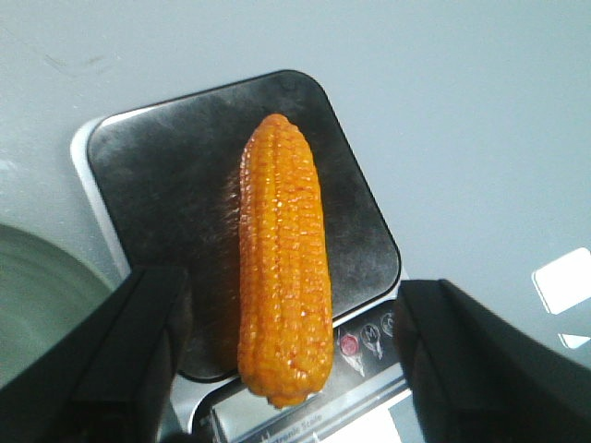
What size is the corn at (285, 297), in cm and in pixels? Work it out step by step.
True size ≈ 13.3 cm
Opposite edges: (285, 116), (285, 407)
Size in pixels = 407 − 116 = 291 px
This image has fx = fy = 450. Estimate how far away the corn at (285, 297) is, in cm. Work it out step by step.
Depth = focal length × true size ÷ size in pixels = 450 × 13.3 ÷ 291 = 20.6 cm
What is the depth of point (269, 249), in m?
0.195
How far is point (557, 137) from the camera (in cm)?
36.5
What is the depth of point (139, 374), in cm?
7.6
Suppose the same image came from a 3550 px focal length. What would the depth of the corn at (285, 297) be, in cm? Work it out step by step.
Depth = focal length × true size ÷ size in pixels = 3550 × 13.3 ÷ 291 = 162.3 cm
